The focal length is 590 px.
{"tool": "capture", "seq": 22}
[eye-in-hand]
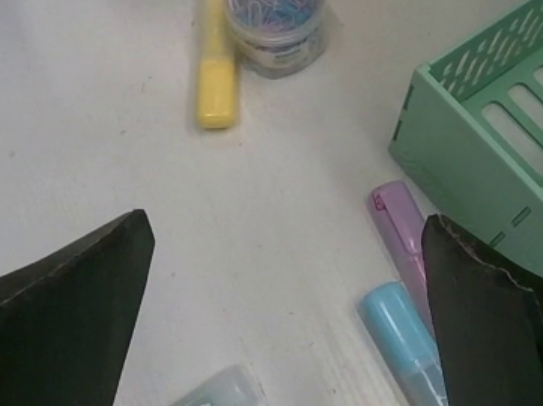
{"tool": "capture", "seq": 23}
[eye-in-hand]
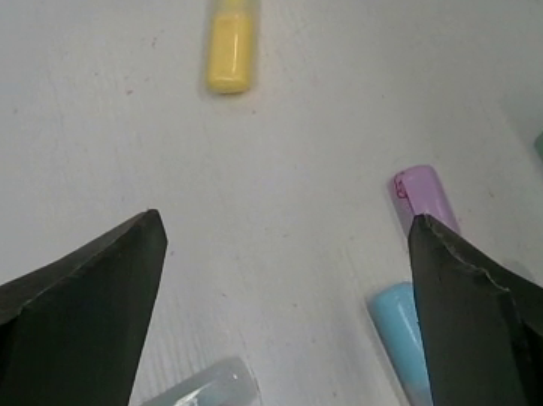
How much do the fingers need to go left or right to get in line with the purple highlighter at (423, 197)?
That's 6.1 centimeters right.
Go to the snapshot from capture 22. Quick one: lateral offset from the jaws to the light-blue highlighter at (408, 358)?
5.5 centimeters right, approximately.
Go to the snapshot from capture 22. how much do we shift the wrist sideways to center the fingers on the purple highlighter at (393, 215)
Best guess: 5.1 centimeters right.
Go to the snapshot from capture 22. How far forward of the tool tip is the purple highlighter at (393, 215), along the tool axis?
10.0 centimeters ahead.
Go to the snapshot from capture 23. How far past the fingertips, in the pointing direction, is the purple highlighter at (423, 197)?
8.8 centimeters in the pointing direction.
